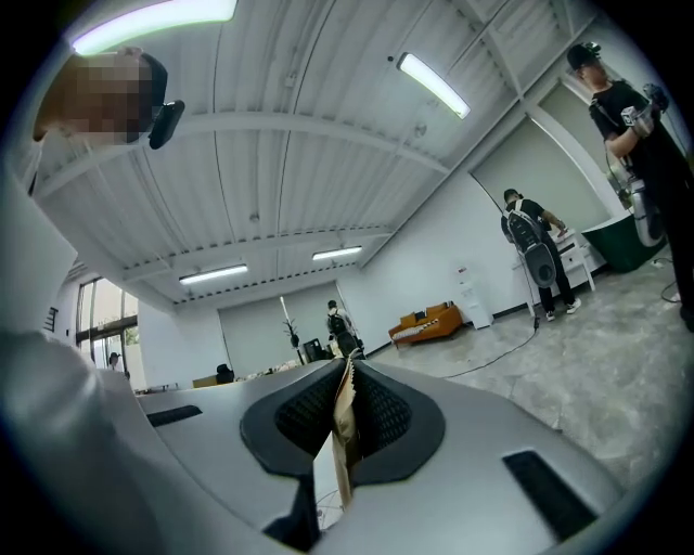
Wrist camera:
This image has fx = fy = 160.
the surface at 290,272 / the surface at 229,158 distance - 319 centimetres
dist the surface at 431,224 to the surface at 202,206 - 389 centimetres
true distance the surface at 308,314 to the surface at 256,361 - 181 centimetres
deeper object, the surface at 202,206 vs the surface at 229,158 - the surface at 202,206
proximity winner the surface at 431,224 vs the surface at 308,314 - the surface at 431,224
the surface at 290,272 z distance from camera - 420 centimetres
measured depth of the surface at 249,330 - 371 centimetres
